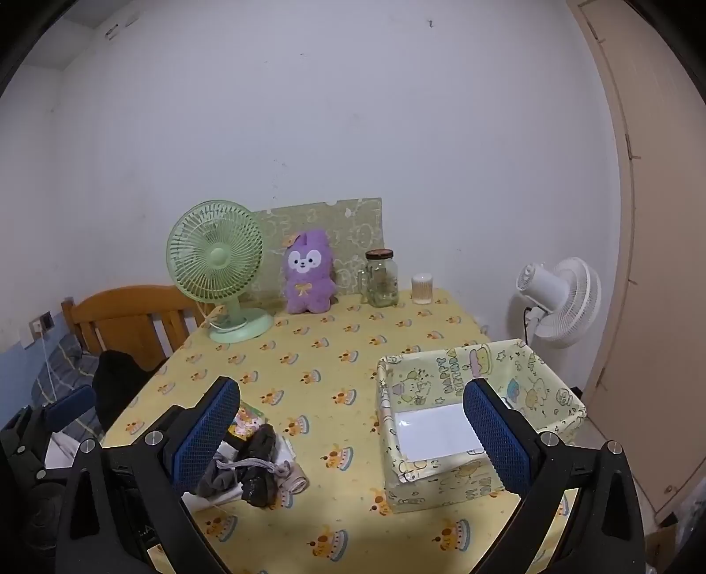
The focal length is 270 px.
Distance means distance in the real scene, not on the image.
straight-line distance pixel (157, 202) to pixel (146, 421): 709 millimetres
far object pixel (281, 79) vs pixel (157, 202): Pixel (157, 202)
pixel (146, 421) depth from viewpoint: 335 millimetres
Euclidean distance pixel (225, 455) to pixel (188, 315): 730 millimetres
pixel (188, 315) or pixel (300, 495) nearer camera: Pixel (300, 495)
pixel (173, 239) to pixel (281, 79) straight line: 566 millimetres
